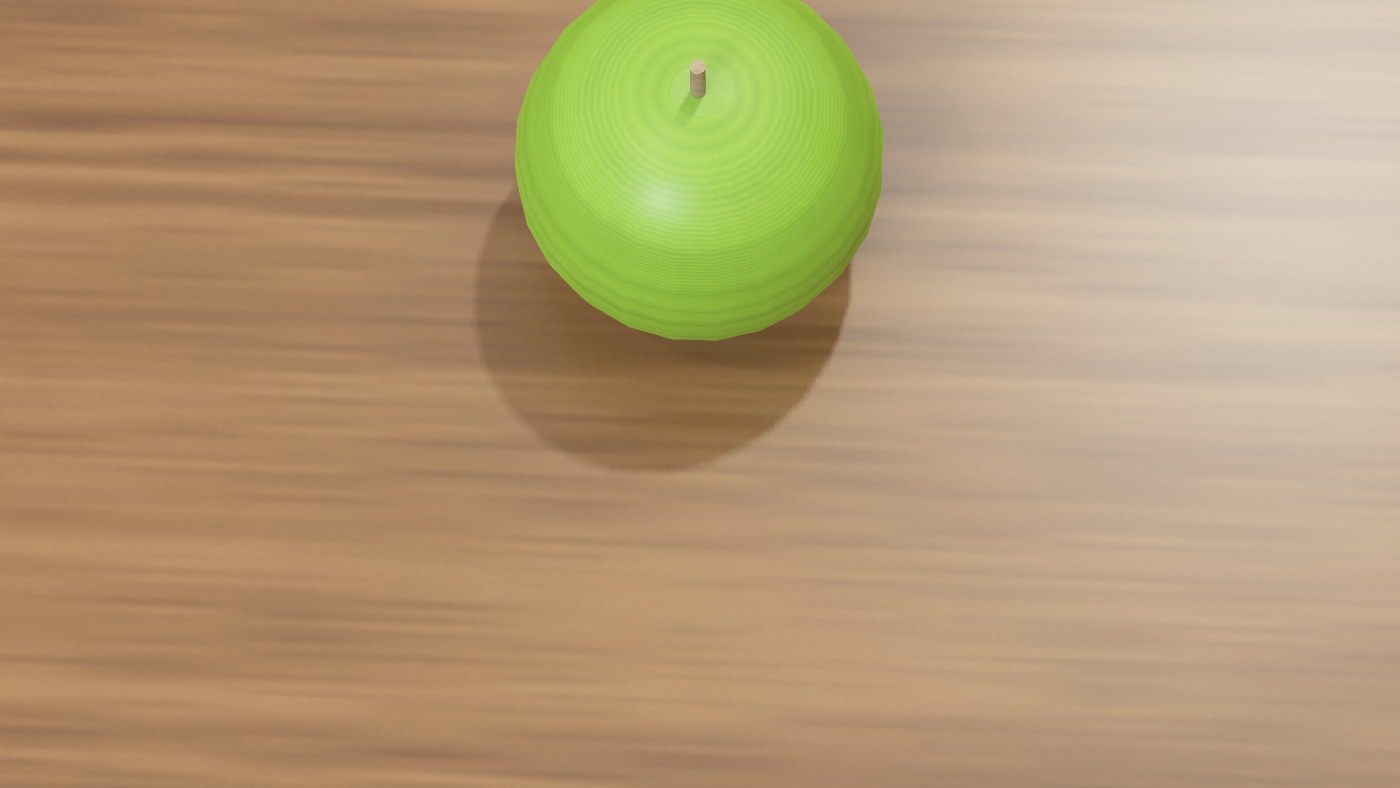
Where along the depth axis is the surface at 535,121, counting from the camera?
A: 860 mm
B: 452 mm
C: 1638 mm
=> A: 860 mm
Between the surface at 1391,458 and the surface at 579,222, how far is it?
A: 143 mm
B: 287 mm
C: 575 mm
D: 1152 mm
=> A: 143 mm
Where along the depth axis is the surface at 686,65, counting from the camera?
A: 849 mm
B: 7472 mm
C: 3619 mm
D: 1753 mm
=> A: 849 mm
Is it more than 400 mm from the camera to the surface at 1391,458?
A: Yes
B: No
=> A: Yes
I'd like to know the distance between the surface at 645,122 and the surface at 86,303.
A: 460 mm
B: 225 mm
C: 54 mm
D: 110 mm
=> D: 110 mm
I want to know how far the surface at 579,222 is from the camera.
A: 854 mm
B: 476 mm
=> A: 854 mm
At what distance from the camera does the surface at 86,303 appear?
A: 603 mm
B: 896 mm
=> B: 896 mm
Check whether the distance from the camera to the surface at 1068,575 exceeds 1500 mm.
A: Yes
B: No
=> B: No
